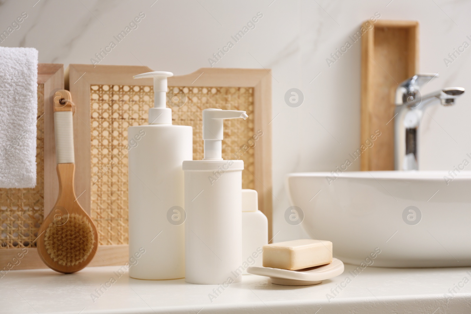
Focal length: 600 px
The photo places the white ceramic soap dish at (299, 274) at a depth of 67.3 cm.
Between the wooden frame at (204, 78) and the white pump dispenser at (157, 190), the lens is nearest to the white pump dispenser.
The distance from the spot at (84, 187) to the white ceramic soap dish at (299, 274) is 33.6 cm.
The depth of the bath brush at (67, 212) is 78.6 cm.
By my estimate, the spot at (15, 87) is 78.0 cm from the camera.
